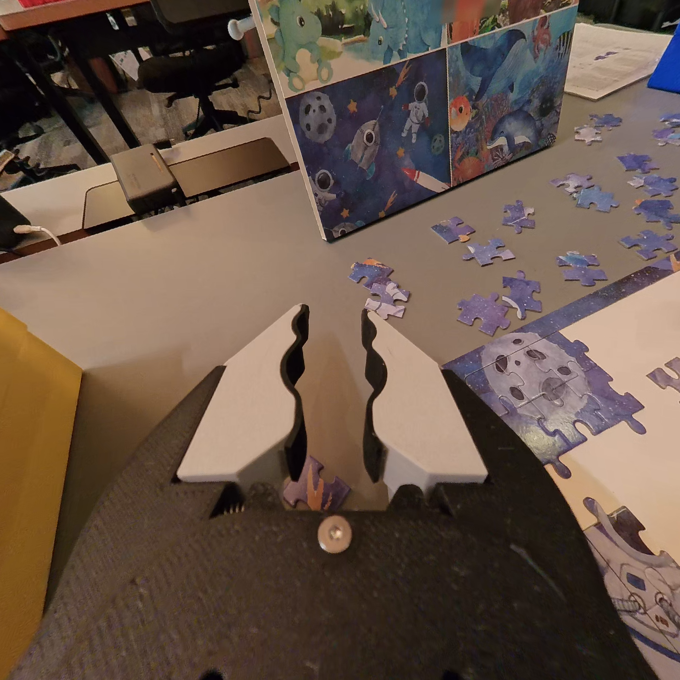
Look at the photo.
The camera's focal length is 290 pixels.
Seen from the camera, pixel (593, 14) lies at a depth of 150 centimetres.
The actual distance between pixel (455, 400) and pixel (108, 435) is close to 22 centimetres.
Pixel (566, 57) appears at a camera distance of 29 centimetres.
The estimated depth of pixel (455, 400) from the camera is 8 centimetres.
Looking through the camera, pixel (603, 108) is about 37 centimetres away.
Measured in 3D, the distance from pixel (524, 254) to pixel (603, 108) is 31 centimetres.
